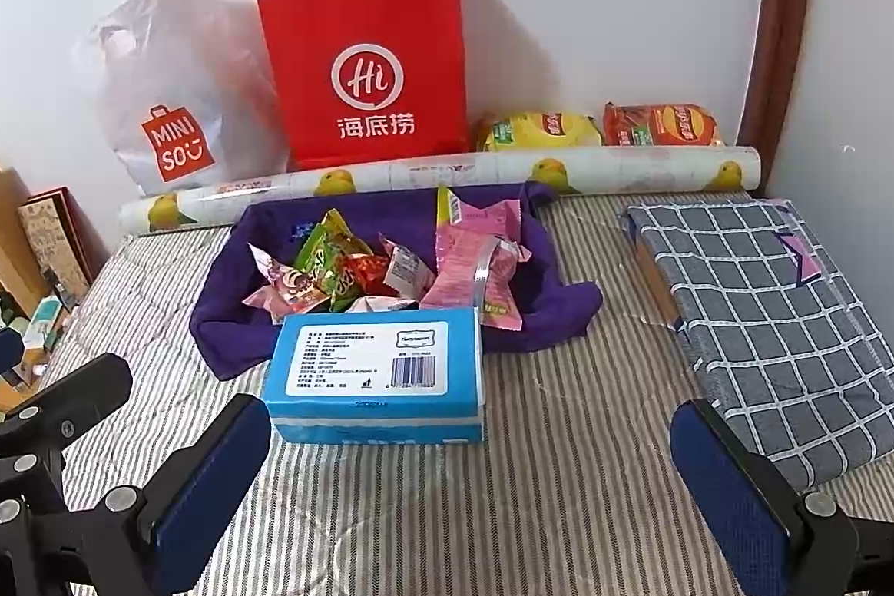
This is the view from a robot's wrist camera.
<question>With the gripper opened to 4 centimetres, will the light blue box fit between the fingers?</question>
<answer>Nope</answer>
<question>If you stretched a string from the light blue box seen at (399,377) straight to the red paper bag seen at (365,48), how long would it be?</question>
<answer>36.6 centimetres</answer>
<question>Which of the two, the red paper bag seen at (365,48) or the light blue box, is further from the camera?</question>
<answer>The red paper bag</answer>
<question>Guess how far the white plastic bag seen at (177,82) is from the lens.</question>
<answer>44.8 centimetres</answer>
